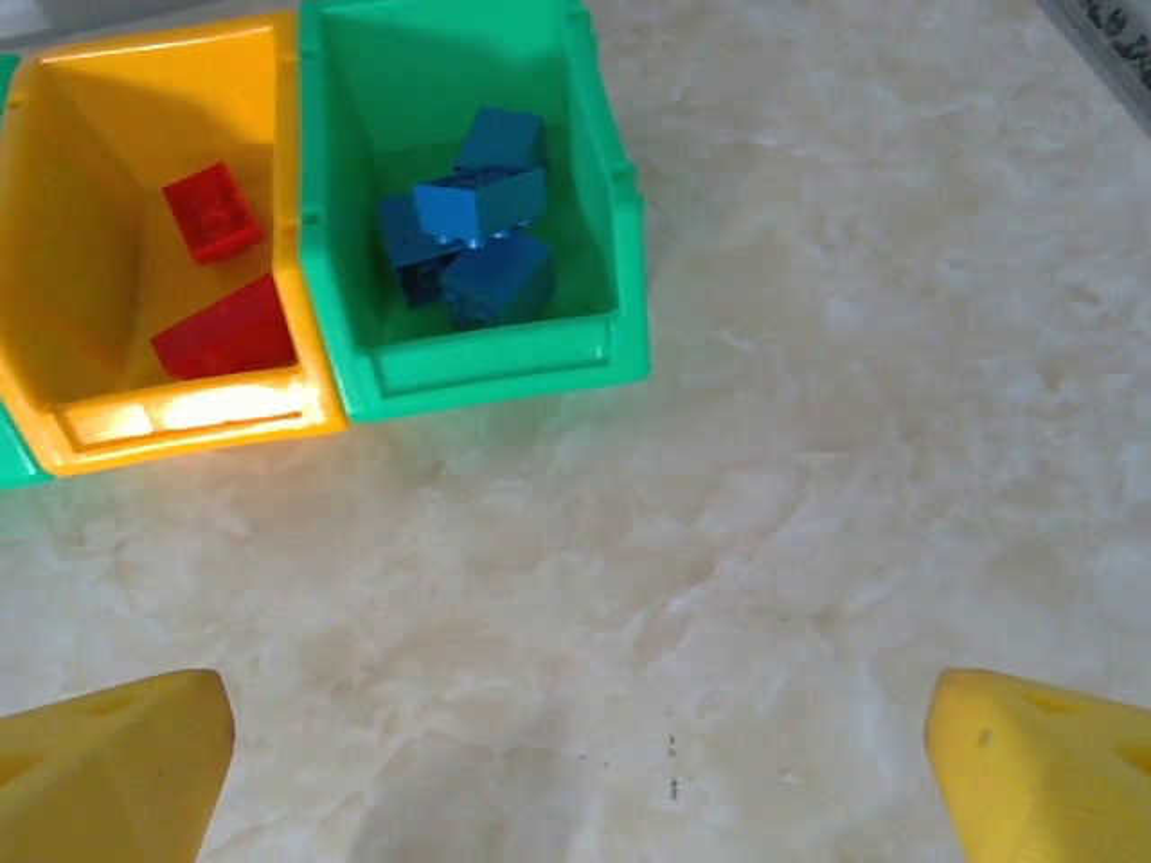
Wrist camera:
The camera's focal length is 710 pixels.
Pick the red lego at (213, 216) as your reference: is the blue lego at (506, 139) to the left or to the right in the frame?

Right.

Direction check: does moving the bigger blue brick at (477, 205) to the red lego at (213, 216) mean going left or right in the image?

Left.

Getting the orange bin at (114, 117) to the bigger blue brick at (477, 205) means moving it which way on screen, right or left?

Right.

